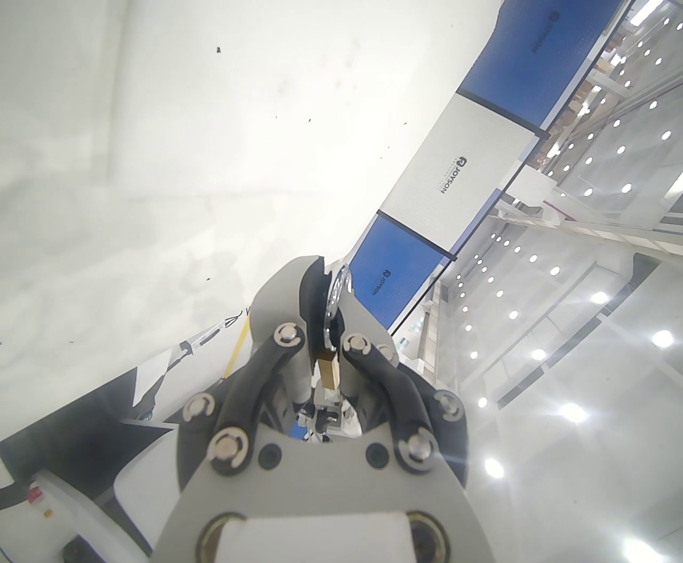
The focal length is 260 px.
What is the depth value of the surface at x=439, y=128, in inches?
About 101.9 inches.
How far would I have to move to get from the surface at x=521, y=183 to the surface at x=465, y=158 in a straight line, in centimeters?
~538.8 centimeters
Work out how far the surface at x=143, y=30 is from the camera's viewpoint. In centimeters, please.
Somewhere near 8.7 centimeters.
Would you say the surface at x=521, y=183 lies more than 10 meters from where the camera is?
no
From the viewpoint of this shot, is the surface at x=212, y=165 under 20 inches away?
yes
